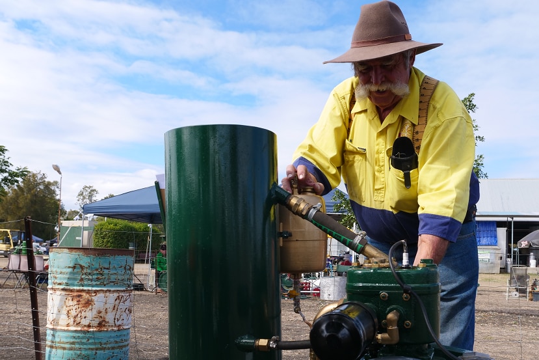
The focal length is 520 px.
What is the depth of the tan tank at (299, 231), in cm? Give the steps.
Endpoints: (297, 185), (300, 273)
Real size ~ 29.4 cm
Size in the image = sqrt((300 - 297)**2 + (273 - 185)**2) = 88 px
Depth = focal length * real size / size in the image = 520 * 29.4 / 88 = 173.7 cm
